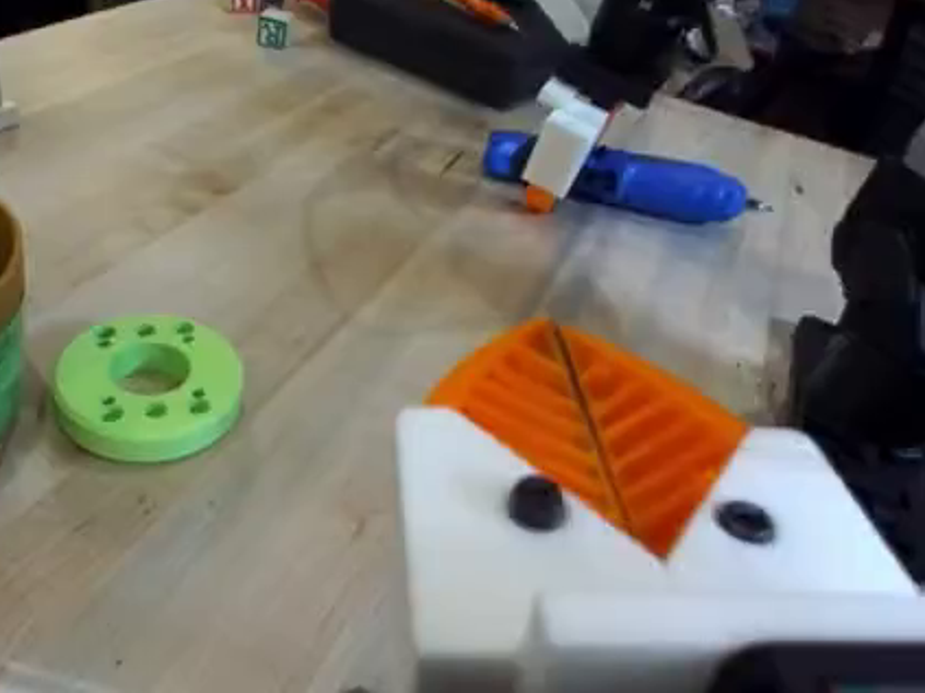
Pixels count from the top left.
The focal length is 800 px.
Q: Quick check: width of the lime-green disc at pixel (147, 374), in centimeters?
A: roughly 8.3 centimeters
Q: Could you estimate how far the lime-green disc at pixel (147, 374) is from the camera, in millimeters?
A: roughly 399 millimeters
